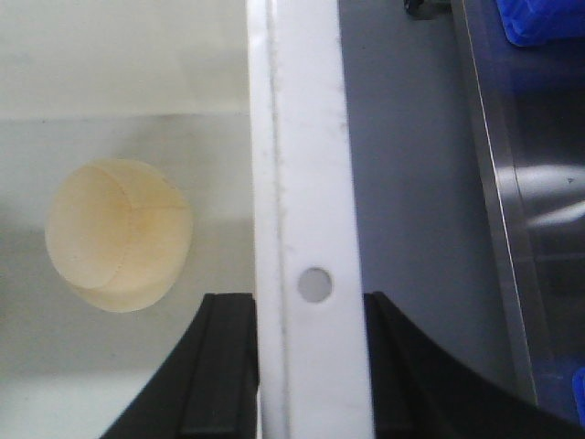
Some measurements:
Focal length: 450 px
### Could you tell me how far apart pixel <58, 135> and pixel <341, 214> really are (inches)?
About 11.7 in

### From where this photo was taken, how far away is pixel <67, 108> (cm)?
About 30.7 cm

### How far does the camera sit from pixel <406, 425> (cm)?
About 7.1 cm

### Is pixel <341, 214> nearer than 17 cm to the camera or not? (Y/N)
Y

